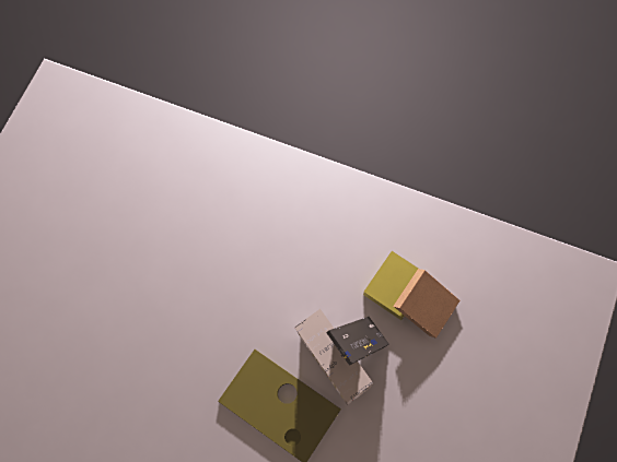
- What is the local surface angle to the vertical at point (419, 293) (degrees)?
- 61°
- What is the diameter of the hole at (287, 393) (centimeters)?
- 3 cm
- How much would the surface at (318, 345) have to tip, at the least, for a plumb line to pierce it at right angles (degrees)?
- 0°
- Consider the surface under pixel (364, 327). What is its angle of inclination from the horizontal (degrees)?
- 64°
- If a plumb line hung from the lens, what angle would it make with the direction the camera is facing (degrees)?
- 16°
